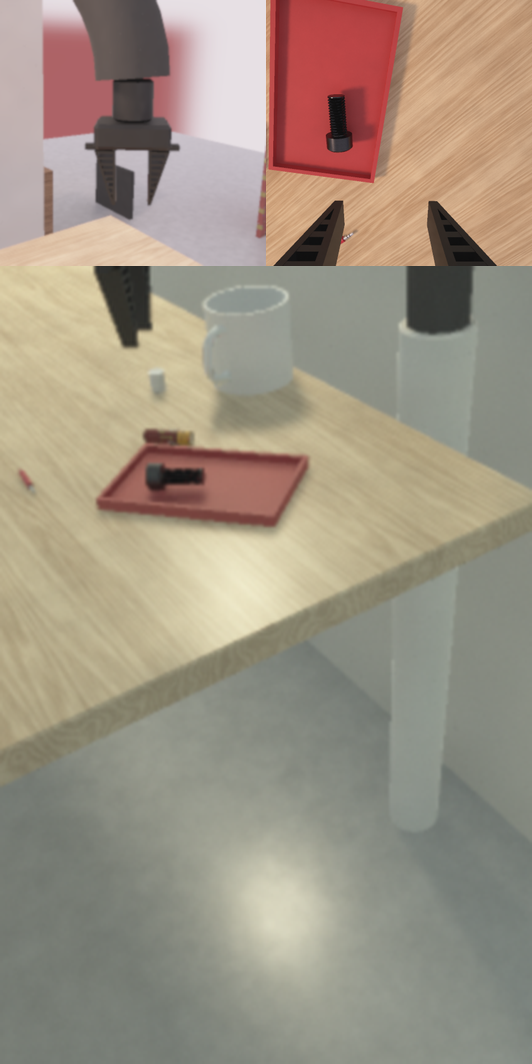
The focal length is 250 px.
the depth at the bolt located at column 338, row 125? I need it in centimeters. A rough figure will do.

22 cm

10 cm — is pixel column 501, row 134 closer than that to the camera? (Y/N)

N

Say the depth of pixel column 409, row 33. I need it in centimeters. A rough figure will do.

22 cm

